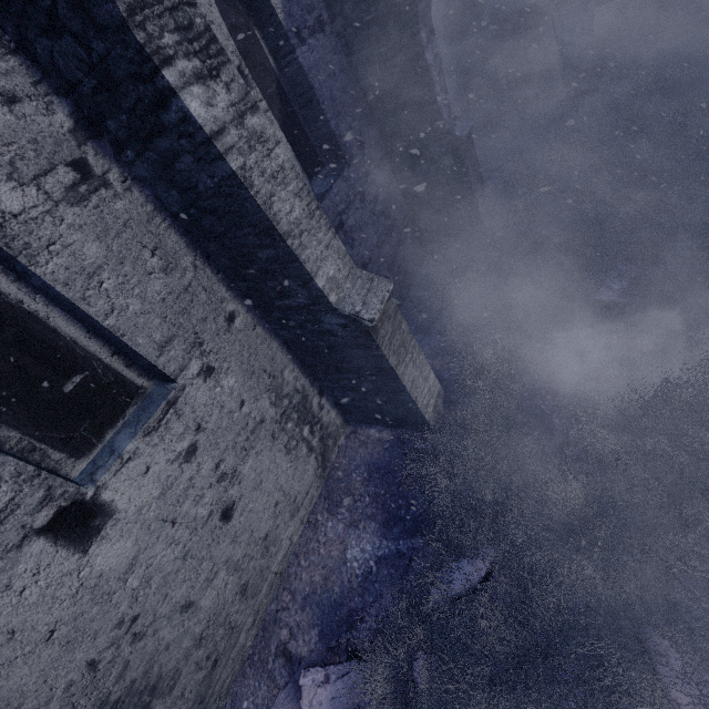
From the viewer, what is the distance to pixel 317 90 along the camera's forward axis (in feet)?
16.4

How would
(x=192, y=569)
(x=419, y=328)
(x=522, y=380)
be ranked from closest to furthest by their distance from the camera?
(x=192, y=569) < (x=522, y=380) < (x=419, y=328)

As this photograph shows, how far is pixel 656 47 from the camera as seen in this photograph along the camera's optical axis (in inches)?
363

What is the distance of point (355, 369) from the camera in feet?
14.1

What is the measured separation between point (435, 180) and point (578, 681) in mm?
6828

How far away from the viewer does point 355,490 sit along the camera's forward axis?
4820mm

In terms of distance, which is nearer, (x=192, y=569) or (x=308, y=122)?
(x=192, y=569)

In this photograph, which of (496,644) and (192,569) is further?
(192,569)

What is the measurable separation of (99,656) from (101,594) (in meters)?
0.50

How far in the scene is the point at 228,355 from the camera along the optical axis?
3.85 meters

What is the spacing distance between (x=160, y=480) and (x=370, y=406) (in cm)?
266

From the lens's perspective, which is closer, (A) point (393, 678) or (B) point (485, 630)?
(B) point (485, 630)

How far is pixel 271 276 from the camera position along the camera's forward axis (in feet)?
11.5

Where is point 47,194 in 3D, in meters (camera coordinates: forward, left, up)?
(2.60, 2.26, 1.18)

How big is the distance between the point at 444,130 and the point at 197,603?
23.8 feet

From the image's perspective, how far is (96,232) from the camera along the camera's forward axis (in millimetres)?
2857

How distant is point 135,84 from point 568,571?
493 centimetres

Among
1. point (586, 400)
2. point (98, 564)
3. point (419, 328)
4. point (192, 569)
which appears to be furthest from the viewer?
point (419, 328)

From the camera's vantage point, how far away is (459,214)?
22.4 feet

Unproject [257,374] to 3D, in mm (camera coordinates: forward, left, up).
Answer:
(4160, 1138, -241)

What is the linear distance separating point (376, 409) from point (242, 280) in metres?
2.46

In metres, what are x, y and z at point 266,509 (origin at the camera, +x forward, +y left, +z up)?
(4.27, 1.06, -1.86)

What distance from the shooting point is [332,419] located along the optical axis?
5.29 meters
